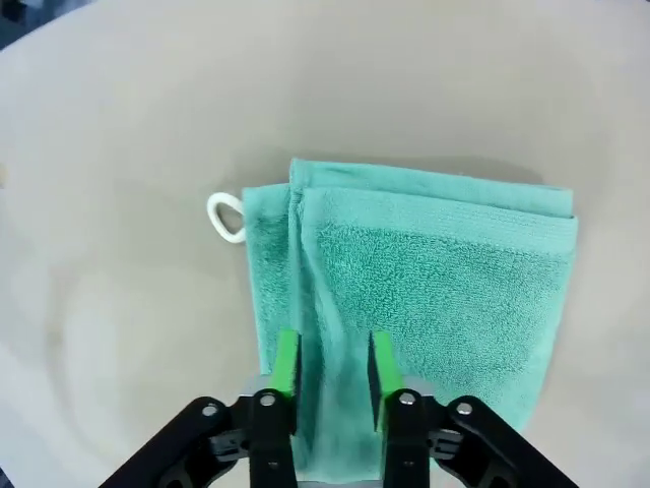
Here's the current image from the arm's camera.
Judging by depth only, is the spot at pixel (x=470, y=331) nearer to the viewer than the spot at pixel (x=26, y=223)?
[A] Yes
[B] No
A
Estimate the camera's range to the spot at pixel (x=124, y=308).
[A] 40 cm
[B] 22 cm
B
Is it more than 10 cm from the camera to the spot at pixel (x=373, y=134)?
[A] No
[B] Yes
B
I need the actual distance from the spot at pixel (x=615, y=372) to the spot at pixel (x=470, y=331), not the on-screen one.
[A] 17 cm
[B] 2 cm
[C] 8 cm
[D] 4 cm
A
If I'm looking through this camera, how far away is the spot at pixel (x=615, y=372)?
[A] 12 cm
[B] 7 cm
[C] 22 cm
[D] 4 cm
C
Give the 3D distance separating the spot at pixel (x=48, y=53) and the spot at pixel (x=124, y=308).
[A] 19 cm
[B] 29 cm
A
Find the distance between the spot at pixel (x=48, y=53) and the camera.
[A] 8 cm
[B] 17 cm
B
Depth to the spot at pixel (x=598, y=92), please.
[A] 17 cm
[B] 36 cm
A
